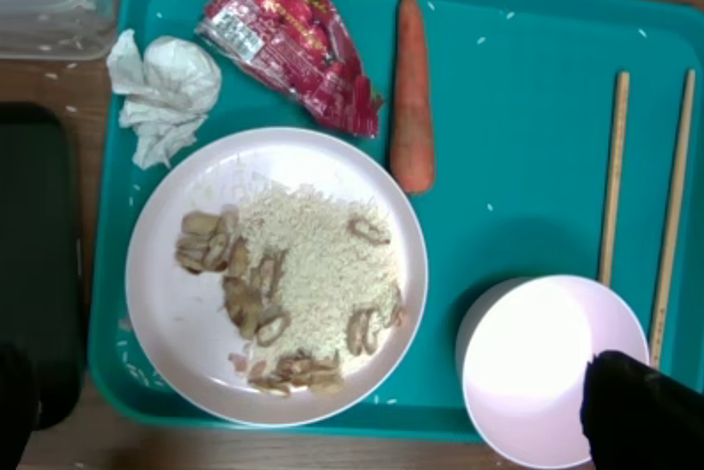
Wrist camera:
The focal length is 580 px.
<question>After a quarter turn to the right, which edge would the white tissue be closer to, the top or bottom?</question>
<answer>Top</answer>
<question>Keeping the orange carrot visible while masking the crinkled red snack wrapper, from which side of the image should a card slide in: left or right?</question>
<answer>Left</answer>
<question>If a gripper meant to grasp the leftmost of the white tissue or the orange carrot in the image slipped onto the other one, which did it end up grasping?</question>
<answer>The orange carrot</answer>
